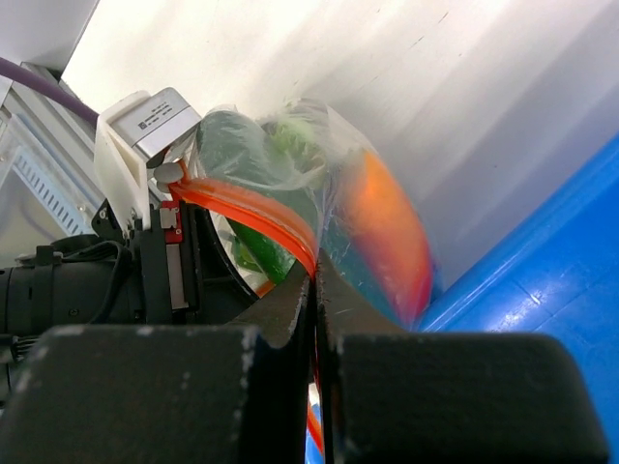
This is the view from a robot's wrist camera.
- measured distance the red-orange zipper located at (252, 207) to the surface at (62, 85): 483 mm.
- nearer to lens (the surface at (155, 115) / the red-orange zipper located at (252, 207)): The red-orange zipper located at (252, 207).
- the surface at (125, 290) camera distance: 173 mm.
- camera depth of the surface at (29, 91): 510 mm.
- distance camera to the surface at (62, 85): 505 mm.
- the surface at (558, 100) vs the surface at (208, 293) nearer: The surface at (208, 293).
